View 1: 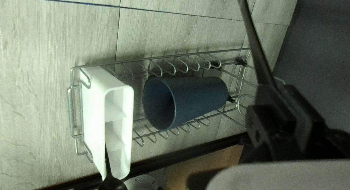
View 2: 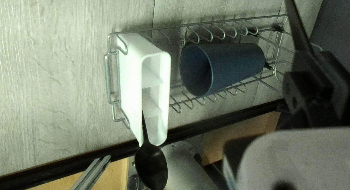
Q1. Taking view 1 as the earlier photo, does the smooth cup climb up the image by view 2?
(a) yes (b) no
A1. a

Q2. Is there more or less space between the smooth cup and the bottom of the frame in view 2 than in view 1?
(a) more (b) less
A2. a

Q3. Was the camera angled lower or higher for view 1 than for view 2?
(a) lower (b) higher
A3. b

